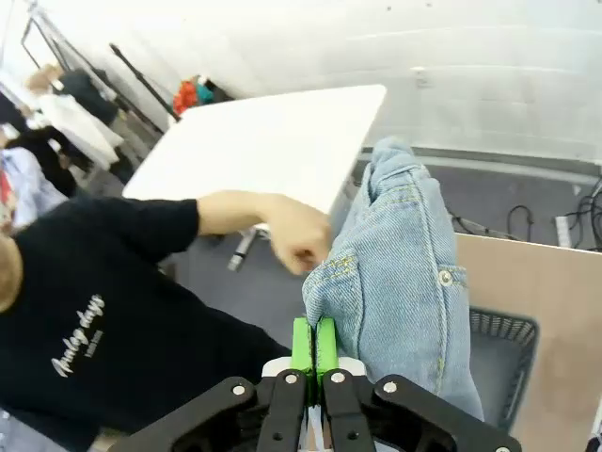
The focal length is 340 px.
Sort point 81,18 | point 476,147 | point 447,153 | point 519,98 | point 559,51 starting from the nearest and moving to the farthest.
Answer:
point 559,51, point 519,98, point 476,147, point 447,153, point 81,18

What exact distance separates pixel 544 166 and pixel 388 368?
185.1cm

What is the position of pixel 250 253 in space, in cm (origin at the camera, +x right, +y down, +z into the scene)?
(-31.3, 18.5, 213.9)

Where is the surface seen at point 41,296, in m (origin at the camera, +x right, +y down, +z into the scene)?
(-0.383, 0.106, 0.394)

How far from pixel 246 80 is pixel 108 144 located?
1.126 metres

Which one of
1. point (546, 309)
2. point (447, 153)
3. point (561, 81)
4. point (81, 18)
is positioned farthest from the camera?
point (81, 18)

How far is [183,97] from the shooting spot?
6.815ft

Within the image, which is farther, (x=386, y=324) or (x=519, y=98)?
(x=519, y=98)

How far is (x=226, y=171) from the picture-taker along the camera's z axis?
1.197 metres

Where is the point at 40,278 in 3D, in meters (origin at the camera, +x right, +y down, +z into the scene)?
(-0.388, 0.081, 0.401)

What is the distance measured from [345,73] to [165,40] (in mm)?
1266

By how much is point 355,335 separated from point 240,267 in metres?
2.028

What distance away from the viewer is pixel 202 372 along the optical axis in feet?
1.903

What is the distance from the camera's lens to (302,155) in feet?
3.409

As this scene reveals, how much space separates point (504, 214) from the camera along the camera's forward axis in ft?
4.849

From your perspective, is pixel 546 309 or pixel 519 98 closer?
pixel 546 309

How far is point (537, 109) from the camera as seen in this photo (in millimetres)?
1231

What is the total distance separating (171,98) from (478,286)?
2706 millimetres

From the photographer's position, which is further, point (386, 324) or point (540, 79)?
point (540, 79)

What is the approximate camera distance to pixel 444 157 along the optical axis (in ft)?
5.920

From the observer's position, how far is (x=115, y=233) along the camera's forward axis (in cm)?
52.6

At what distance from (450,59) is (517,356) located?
4.194 feet

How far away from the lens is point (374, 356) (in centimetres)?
13.8
